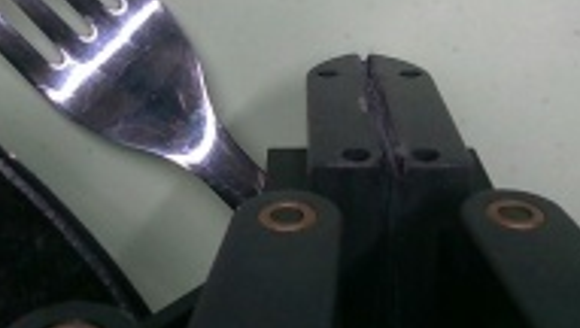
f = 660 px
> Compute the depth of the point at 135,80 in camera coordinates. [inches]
4.4in.
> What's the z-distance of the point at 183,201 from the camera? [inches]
4.3in.
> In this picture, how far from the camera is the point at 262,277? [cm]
6.6cm.
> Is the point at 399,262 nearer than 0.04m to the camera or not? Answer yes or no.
No.
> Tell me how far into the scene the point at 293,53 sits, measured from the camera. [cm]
11.2cm.
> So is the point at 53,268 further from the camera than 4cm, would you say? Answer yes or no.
Yes.
